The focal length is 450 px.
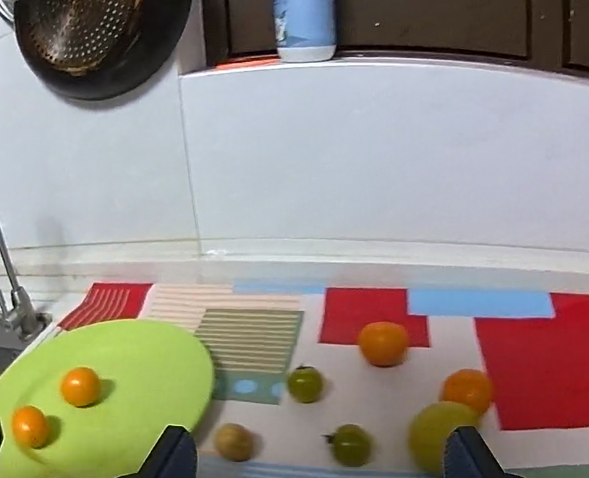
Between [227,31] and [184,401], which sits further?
[227,31]

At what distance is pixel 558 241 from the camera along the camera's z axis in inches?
16.90

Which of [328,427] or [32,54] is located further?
[32,54]

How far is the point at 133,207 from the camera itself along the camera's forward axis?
50.6cm

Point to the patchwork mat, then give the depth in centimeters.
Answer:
(567, 378), 32.1 centimeters

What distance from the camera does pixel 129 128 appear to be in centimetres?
46.9

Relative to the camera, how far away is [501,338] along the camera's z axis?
384 millimetres

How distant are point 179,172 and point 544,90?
39.0cm

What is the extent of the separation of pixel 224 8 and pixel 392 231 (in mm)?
321

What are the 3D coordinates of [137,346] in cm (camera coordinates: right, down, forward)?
(-15.1, 9.9, 39.9)

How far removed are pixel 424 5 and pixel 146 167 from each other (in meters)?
0.356

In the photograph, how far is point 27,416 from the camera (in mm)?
280

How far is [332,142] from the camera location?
1.442ft

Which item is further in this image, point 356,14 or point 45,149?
point 45,149

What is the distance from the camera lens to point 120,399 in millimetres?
338

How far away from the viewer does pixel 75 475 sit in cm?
25.3

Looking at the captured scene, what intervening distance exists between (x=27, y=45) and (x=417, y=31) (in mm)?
429

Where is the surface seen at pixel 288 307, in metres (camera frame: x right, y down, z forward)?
(-0.006, 0.070, 0.455)
